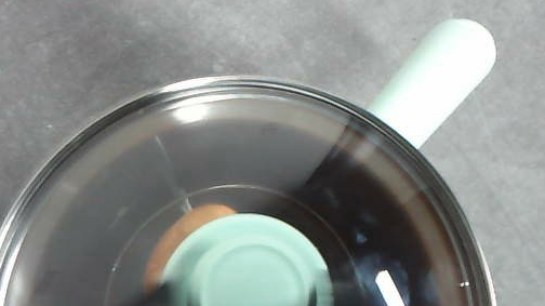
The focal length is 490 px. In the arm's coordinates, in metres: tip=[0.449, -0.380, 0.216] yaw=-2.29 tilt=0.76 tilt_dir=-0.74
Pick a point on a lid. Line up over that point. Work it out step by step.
Lid: at (284, 153)
Where the gripper would land: (255, 288)
Offset right in the image ≈ 0.012 m
Offset up in the image ≈ 0.054 m
Image right, in the arm's axes = (cos(yaw), sin(yaw)) = (cos(-2.29), sin(-2.29)) = (-0.659, -0.752)
Image up, in the arm's axes = (-sin(yaw), cos(yaw)) = (0.752, -0.659)
Move = offset right * image right + offset up * image up = 0.012 * (-0.659, -0.752) + 0.054 * (0.752, -0.659) = (0.033, -0.045) m
Target = tip + move = (0.449, -0.380) + (0.033, -0.045) = (0.482, -0.425) m
Length of the move = sqrt(0.033^2 + (-0.045)^2) = 0.056 m
Lined up before the move (within 0.02 m)? 0.056 >= 0.02, so no
